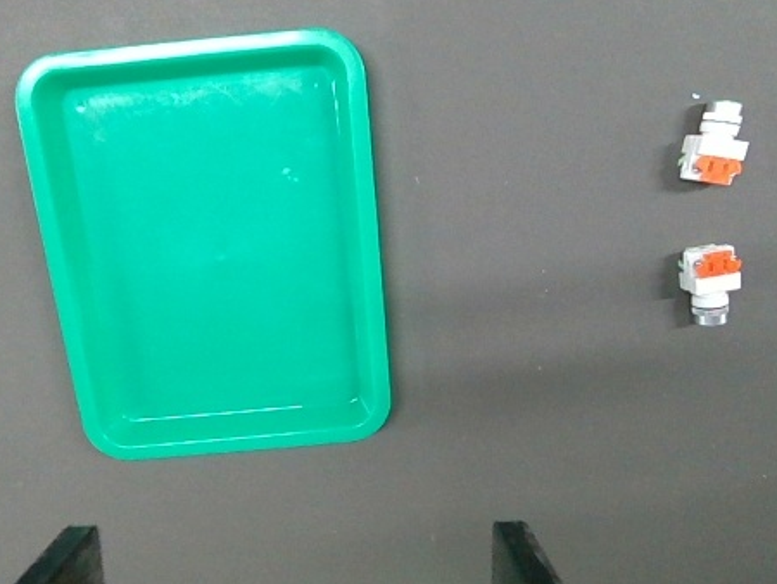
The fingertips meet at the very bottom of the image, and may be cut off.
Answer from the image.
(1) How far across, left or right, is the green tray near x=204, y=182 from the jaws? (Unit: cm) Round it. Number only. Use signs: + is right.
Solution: -10
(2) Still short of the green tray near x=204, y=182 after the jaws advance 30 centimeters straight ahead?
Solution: yep
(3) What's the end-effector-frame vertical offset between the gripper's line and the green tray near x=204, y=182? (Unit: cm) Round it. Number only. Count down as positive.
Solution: -14
